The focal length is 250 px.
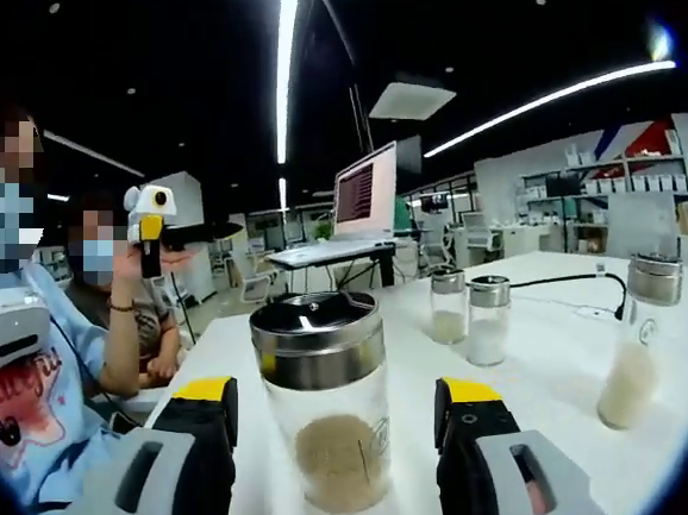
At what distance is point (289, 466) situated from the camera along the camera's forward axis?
128 millimetres

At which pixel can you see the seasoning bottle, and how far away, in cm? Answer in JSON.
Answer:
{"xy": [323, 418], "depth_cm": 7.9}

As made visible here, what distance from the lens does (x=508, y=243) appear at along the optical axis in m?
2.849

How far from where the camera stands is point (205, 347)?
0.353 meters

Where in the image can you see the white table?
[555, 376]

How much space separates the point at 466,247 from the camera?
11.805 feet

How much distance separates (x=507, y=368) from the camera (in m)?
0.202

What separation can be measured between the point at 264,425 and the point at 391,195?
20.81 inches

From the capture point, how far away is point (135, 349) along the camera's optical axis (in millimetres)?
300

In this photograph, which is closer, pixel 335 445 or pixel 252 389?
pixel 335 445

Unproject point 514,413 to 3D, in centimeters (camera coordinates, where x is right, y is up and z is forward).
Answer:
(13.9, -12.3, 13.7)

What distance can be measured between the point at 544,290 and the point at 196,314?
3.951 m

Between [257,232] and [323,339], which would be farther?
[257,232]

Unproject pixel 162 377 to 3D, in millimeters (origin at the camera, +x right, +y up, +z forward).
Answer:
(-449, -293, 449)

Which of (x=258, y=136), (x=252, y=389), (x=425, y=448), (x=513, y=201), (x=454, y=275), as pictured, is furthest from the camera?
(x=513, y=201)

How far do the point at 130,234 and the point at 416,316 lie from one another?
0.462 m

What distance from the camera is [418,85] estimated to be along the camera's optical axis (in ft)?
7.734

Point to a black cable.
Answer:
(565, 277)

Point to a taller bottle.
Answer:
[629, 346]

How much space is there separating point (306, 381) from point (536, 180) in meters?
5.578

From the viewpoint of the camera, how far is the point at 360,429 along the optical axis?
8.2cm
